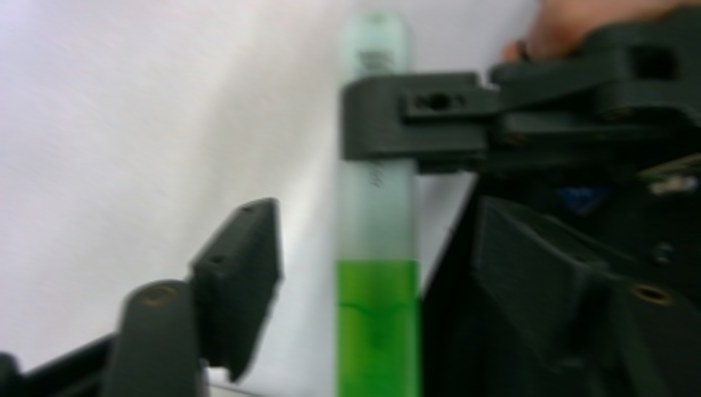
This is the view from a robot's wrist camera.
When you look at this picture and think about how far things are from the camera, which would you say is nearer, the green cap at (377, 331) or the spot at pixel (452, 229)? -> green cap at (377, 331)
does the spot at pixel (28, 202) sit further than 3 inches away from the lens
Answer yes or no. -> Yes.
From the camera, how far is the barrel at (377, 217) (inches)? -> 3.5
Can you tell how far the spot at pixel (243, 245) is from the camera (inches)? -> 2.9
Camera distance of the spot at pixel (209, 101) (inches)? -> 7.0
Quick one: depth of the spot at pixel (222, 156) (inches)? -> 7.0
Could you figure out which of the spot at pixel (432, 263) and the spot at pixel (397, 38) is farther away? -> spot at pixel (432, 263)
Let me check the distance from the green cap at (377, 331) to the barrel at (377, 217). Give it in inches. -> 1.1
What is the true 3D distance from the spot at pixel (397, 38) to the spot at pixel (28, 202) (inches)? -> 6.8
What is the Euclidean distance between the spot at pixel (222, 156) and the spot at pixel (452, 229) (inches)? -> 5.2
